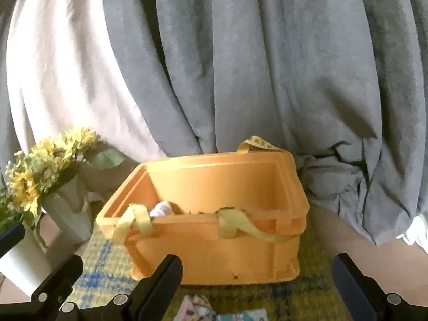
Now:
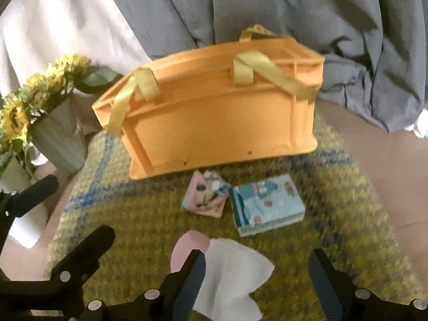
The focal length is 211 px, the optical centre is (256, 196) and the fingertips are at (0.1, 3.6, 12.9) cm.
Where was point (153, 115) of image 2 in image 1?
[150, 238]
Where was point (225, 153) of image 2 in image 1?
[214, 277]
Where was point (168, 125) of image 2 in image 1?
[163, 248]
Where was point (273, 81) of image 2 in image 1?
[254, 235]
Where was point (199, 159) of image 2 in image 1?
[192, 279]
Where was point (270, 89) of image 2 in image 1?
[254, 236]
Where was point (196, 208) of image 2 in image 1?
out of view
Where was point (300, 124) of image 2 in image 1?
[282, 259]
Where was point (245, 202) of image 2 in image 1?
out of view
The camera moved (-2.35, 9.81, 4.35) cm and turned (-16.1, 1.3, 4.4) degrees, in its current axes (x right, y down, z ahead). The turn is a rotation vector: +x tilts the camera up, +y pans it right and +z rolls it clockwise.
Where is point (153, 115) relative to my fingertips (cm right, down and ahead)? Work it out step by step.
Match in image 1: (150, 238)
Lens distortion: too large to triangulate
Depth by eye ≈ 22.3 cm
Right of the camera ≈ -12.7 cm
Down from the camera ≈ -10.0 cm
Offset = (right, down, depth) - fingertips = (-12.7, -10.0, 22.3) - (0.1, 3.6, 12.9) = (-12.8, -13.6, 9.4) cm
Would the fingertips close on that exact spot? no
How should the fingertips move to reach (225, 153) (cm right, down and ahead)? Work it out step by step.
Match in image 1: (214, 277)
Lens distortion: too large to triangulate
Depth by eye ≈ 28.8 cm
Right of the camera ≈ -4.4 cm
Down from the camera ≈ -6.0 cm
Offset = (right, down, depth) - fingertips = (-4.4, -6.0, 28.8) - (0.1, 3.6, 12.9) = (-4.5, -9.6, 15.9) cm
Would the fingertips close on that exact spot? no
